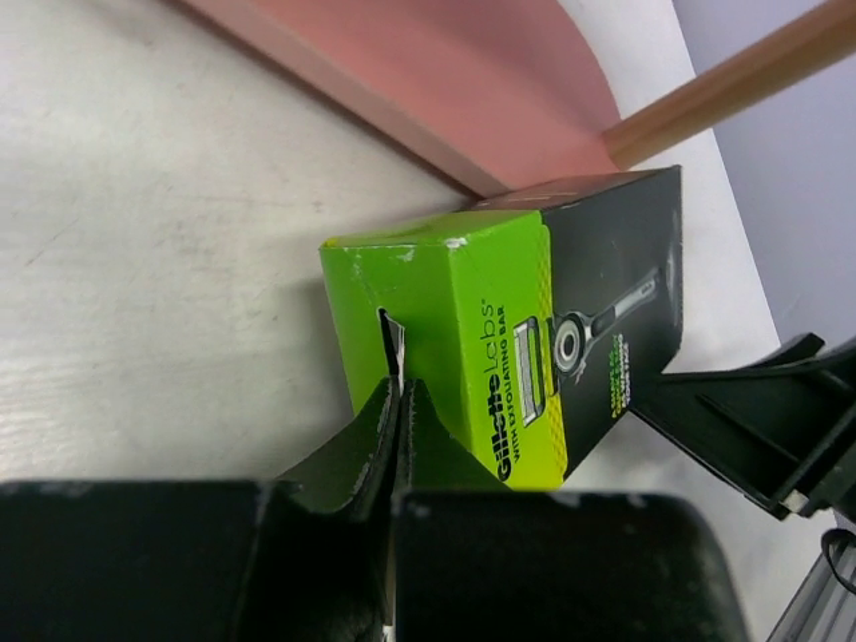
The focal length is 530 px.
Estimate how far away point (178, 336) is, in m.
0.168
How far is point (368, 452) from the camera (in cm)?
9.0
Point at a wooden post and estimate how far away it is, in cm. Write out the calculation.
Position in the image: (749, 74)
Opposite edges: (723, 62), (747, 105)
Apparent span = √((747 - 723)² + (105 - 62)²) = 49 px
True span ≈ 2.7 cm
Distance from the camera = focal length · true span / apparent span = 530 · 2.7 / 49 = 29.2 cm
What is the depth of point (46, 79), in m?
0.161
